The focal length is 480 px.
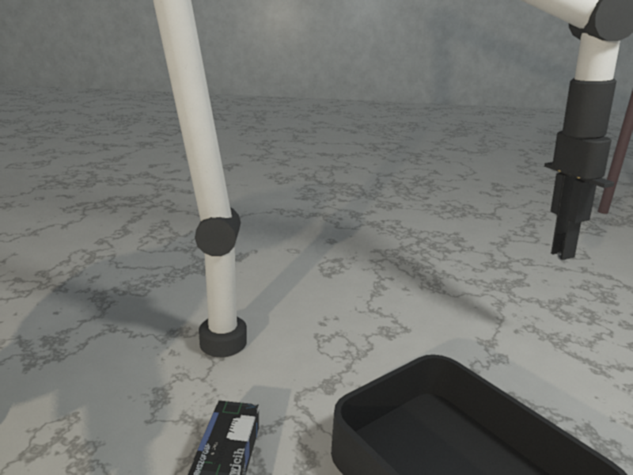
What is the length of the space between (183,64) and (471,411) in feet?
1.809

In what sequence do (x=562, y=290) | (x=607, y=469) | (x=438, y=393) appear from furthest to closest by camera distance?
1. (x=562, y=290)
2. (x=438, y=393)
3. (x=607, y=469)

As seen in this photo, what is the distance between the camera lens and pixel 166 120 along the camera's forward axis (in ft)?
8.107

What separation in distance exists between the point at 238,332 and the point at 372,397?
0.229 meters

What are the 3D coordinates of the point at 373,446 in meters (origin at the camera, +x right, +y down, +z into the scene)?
(0.067, 0.244, 0.563)

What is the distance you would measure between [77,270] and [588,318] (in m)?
0.957

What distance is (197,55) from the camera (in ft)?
1.853

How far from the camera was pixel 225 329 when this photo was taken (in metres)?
0.704

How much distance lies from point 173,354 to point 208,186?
26.6 cm

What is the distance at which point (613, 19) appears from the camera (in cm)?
53.9

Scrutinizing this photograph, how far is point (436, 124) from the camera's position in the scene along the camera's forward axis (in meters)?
2.697

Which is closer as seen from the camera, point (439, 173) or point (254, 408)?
point (254, 408)

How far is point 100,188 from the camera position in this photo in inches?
55.73

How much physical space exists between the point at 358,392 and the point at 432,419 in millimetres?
118

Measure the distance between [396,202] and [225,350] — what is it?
83.9 cm

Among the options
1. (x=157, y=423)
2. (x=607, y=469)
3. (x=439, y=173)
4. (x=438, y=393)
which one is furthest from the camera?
(x=439, y=173)

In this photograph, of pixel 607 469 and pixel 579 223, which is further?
pixel 579 223

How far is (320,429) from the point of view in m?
0.587

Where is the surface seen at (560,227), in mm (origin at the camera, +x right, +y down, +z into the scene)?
(349, -14, 686)

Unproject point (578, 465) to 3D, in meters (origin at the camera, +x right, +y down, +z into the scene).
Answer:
(0.276, 0.240, 0.505)

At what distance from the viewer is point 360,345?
0.749m

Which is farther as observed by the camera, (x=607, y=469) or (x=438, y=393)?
(x=438, y=393)

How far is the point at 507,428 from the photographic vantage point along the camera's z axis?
0.570 m
